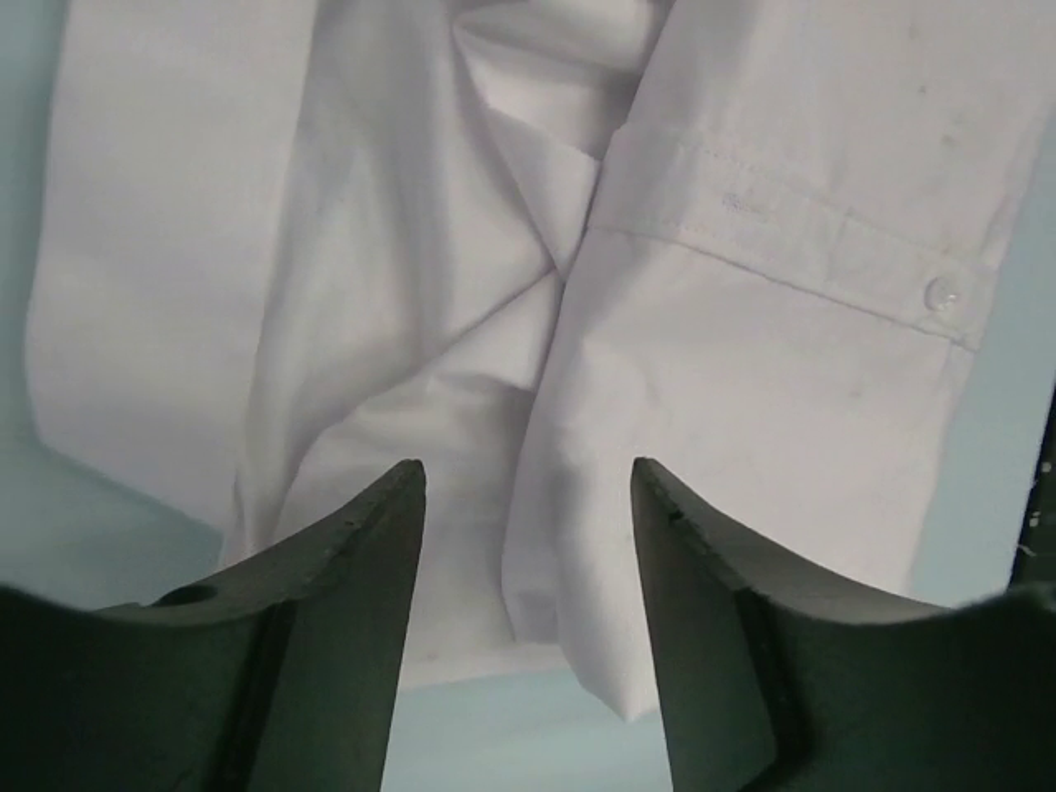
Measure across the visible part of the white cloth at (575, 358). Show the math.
Actual size: about 27.9 cm
Edge pixels: (27, 358), (972, 358)
Size in the image = 972 - 27 = 945 px
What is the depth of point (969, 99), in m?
0.202
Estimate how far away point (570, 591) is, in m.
0.177
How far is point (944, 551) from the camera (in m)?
0.305
